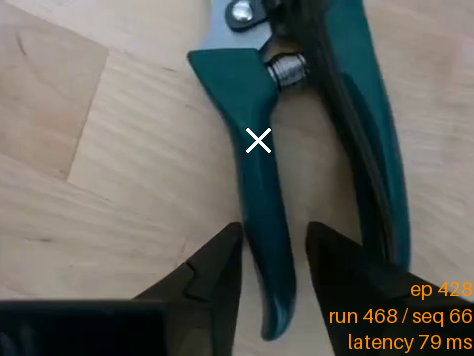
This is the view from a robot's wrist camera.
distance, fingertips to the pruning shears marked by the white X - 36 mm
